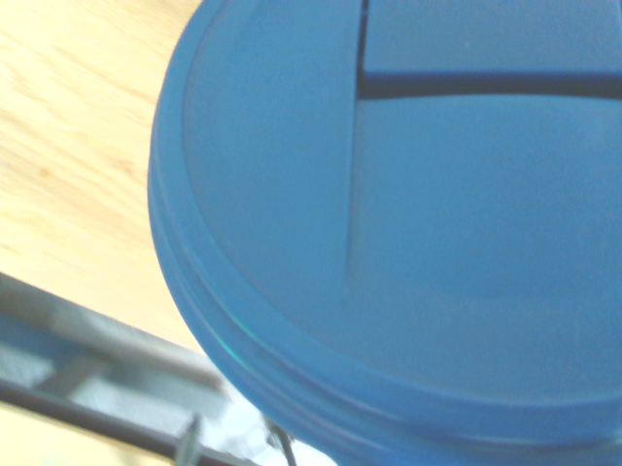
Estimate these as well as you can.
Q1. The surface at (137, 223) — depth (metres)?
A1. 0.390 metres

